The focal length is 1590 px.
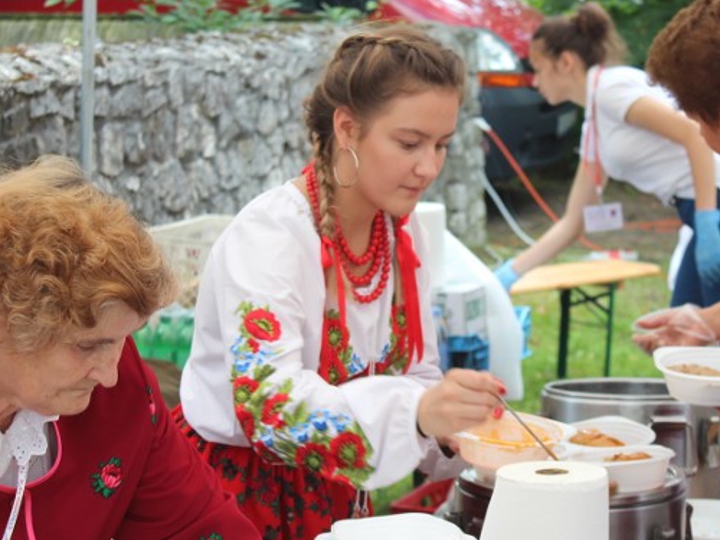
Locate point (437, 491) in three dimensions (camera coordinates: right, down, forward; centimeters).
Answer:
(18, 52, 373)

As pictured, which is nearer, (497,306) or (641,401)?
(641,401)

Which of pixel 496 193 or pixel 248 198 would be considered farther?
pixel 496 193

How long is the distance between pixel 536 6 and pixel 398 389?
29.5 ft

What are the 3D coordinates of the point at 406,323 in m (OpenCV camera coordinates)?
(0.08, 0.09, 2.81)

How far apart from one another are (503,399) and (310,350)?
1.18ft

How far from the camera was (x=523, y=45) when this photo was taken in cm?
968

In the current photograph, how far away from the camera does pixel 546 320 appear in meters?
7.99

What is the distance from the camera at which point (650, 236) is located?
965 centimetres

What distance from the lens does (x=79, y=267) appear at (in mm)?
1846

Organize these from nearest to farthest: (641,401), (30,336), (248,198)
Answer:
(30,336) → (641,401) → (248,198)

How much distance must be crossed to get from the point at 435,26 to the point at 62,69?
12.0ft

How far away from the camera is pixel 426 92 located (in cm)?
261

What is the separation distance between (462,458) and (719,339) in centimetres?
103

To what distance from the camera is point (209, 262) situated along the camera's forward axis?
2.69m

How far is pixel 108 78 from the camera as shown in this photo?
6.06 meters

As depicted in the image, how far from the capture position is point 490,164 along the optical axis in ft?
32.8

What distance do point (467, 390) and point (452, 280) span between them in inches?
94.2

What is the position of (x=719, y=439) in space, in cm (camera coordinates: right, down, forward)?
(78, 37, 343)

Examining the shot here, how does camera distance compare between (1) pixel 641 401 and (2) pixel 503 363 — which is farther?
(2) pixel 503 363

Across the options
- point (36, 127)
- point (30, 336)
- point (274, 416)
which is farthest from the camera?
point (36, 127)

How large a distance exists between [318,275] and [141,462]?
57cm

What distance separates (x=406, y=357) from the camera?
282cm
